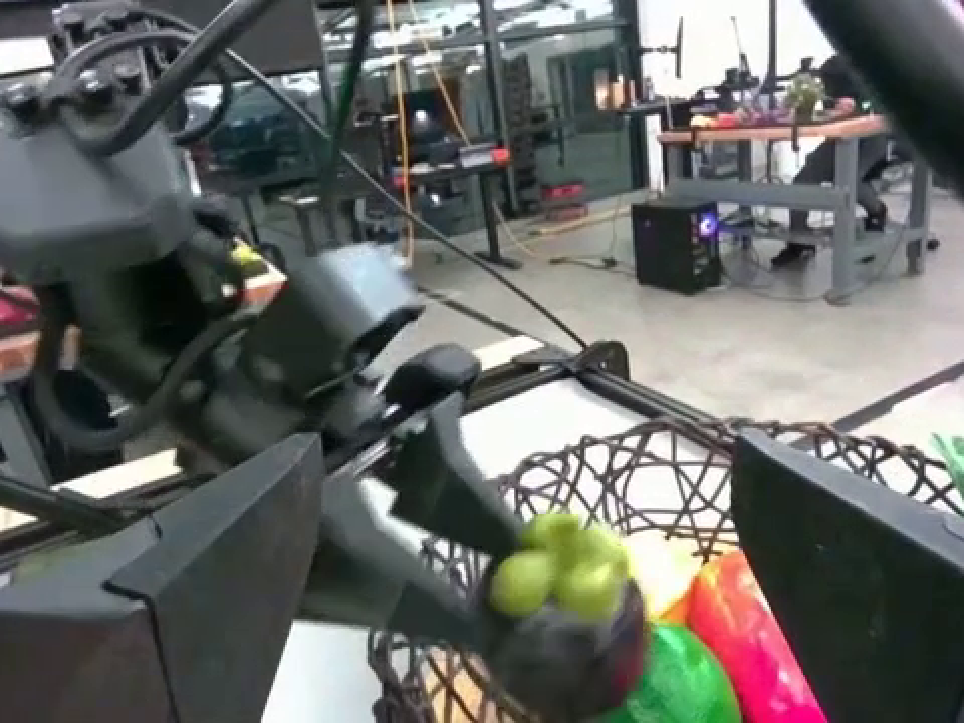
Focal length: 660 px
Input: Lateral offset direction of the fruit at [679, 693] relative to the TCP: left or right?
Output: right
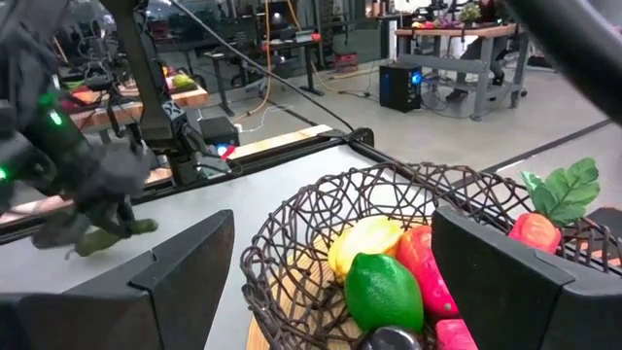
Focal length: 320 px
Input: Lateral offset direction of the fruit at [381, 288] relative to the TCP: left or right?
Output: right
